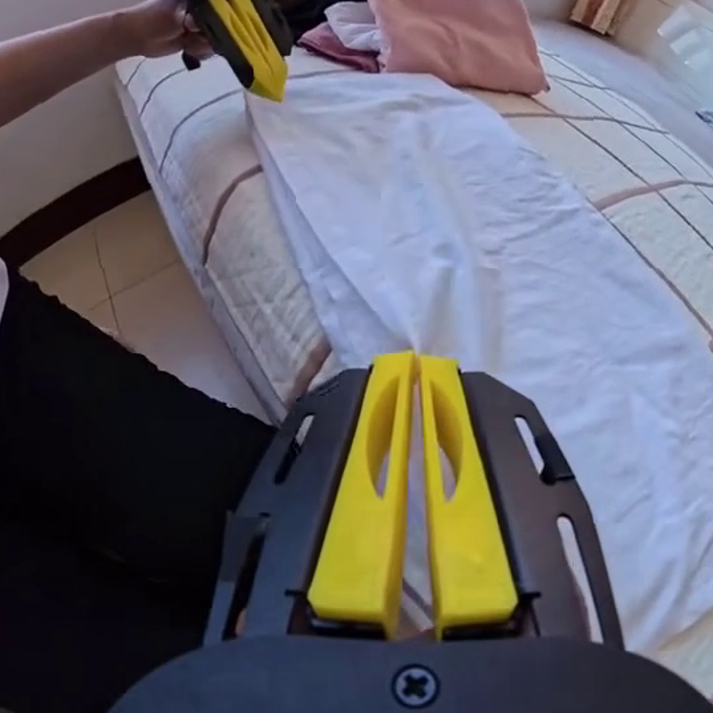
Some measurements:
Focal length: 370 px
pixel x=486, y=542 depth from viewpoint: 0.063 metres
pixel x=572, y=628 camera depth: 0.045 metres
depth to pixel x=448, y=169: 0.301 metres
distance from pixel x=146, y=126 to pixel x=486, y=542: 0.633 metres
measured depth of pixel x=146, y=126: 0.451 metres
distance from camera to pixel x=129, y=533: 0.226 metres
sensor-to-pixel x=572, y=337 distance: 0.218 metres
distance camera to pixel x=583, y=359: 0.209 metres
